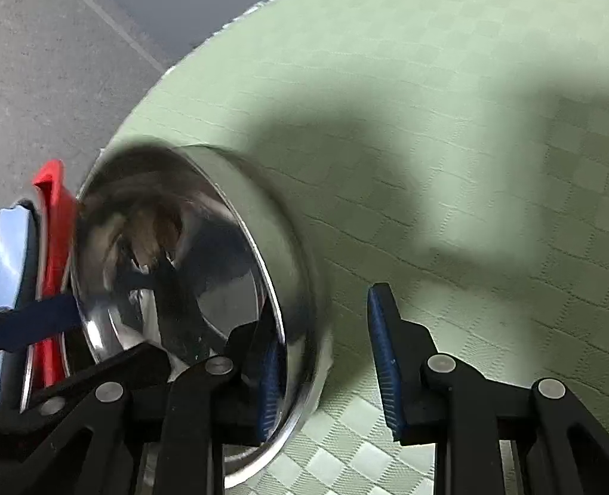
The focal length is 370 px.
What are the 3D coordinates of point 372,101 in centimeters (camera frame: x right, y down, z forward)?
(3.8, -8.1, 19.3)

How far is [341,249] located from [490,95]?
110mm

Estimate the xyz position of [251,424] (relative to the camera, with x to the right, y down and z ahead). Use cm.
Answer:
(-1.1, 3.7, 7.0)

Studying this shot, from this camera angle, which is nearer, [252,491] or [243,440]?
[243,440]

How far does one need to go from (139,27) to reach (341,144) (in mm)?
1679

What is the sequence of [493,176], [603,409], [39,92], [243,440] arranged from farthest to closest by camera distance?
[39,92]
[493,176]
[603,409]
[243,440]

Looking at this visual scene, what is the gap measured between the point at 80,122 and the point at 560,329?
1.798 metres

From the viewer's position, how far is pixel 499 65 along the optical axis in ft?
0.525

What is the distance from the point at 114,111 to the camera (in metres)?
1.507

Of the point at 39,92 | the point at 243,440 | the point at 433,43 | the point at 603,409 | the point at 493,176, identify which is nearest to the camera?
the point at 243,440

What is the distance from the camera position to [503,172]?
0.479ft

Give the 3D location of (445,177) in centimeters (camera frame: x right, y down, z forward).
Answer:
(6.5, -3.2, 15.9)

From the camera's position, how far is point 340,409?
15.3cm

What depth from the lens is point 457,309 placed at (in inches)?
5.52

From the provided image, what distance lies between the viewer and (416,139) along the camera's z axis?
0.173 meters

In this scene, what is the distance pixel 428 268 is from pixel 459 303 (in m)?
0.021

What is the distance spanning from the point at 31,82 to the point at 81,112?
297 millimetres

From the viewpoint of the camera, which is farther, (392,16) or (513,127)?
(392,16)

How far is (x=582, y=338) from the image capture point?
110mm

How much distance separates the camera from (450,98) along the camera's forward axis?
0.170 metres

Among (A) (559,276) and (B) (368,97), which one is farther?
(B) (368,97)

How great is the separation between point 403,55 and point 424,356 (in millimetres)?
180

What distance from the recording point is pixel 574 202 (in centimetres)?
12.5
